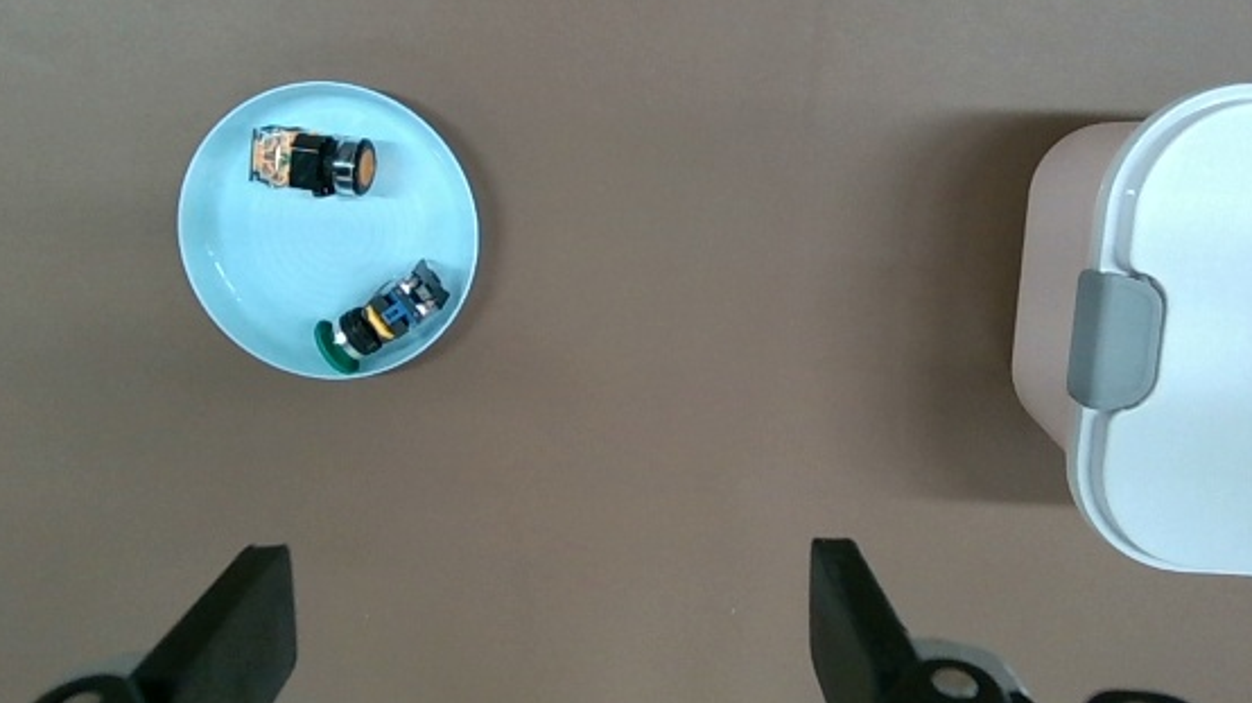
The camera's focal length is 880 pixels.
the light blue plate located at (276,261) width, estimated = 18.4 cm
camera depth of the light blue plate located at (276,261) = 55.4 cm
